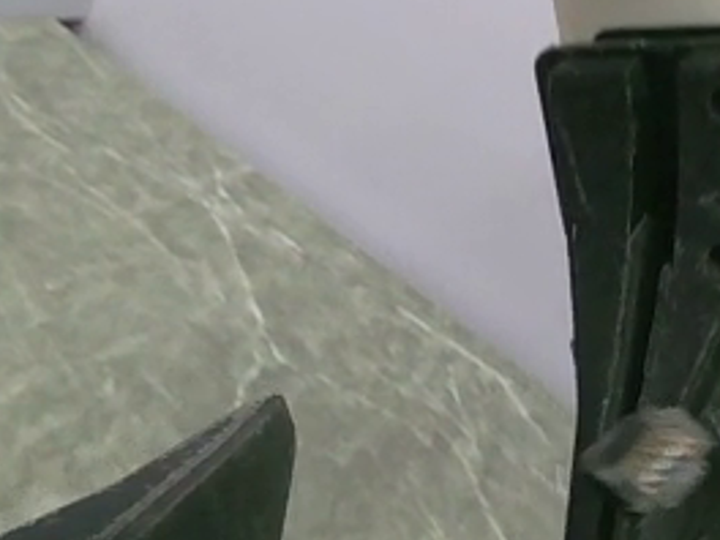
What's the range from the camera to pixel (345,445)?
The camera is 641 mm from pixel (345,445).

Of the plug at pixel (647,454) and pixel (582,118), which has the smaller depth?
the plug at pixel (647,454)

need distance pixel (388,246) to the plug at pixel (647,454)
746 mm

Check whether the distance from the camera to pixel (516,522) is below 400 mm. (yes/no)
no

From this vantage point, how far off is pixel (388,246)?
The depth is 882 mm.

